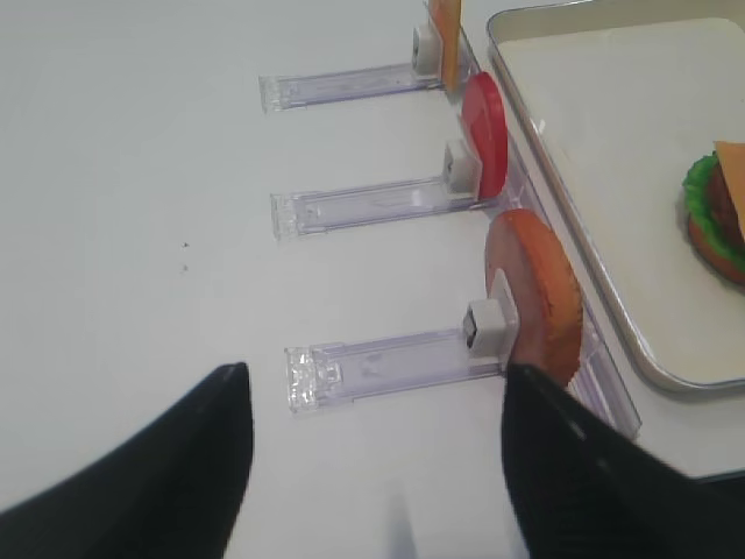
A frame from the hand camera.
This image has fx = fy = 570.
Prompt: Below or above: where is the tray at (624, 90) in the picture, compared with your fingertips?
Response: Above.

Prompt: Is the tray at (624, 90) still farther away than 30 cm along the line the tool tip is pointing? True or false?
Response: True.

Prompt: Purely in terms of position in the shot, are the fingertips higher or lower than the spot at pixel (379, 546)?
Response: Higher.

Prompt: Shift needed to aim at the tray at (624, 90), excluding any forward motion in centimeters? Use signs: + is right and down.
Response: [21.1, -2.3]

